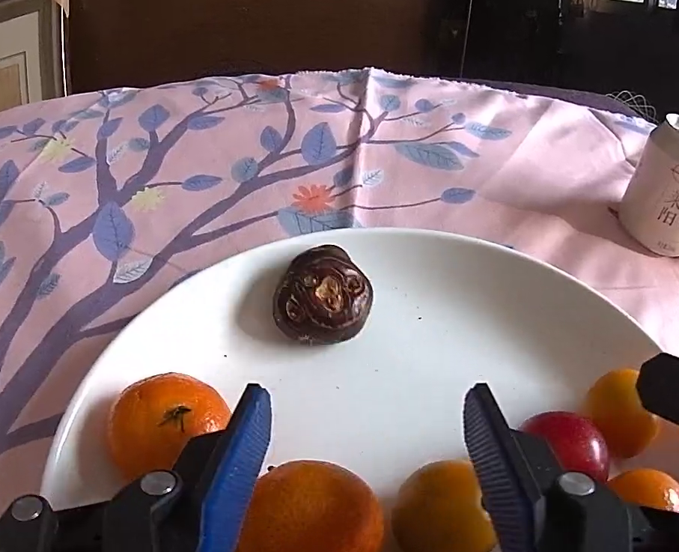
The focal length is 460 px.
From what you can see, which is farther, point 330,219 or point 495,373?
point 330,219

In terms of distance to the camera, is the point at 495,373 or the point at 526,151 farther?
the point at 526,151

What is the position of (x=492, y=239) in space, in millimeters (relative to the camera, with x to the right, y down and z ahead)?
(93, -23, 269)

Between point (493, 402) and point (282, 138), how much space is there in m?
0.269

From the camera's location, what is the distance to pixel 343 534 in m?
0.107

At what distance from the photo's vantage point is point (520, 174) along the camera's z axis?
0.327m

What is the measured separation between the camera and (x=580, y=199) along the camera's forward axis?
0.310 metres

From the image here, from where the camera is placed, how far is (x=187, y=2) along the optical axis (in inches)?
31.79

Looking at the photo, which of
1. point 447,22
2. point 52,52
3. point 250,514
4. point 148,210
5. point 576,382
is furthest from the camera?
point 447,22

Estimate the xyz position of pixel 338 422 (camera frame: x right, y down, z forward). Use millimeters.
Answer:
(-1, 59, 178)

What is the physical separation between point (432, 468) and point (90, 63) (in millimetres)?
1056

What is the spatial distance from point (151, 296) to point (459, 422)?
16.0 centimetres

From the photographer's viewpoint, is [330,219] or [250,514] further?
[330,219]

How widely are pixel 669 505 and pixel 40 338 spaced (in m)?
0.269

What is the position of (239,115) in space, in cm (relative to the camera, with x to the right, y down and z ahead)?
(-8.1, -12.7, 34.6)

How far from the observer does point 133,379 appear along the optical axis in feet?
0.516

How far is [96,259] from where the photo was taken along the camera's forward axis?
0.237 m

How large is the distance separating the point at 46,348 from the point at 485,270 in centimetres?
22.0

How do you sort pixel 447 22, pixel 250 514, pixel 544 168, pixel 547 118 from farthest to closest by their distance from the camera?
1. pixel 447 22
2. pixel 547 118
3. pixel 544 168
4. pixel 250 514

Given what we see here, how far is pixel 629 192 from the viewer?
0.282 m

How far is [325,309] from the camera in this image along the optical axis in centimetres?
18.9

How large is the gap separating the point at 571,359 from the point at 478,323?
49mm

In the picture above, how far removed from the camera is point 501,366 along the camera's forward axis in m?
0.198
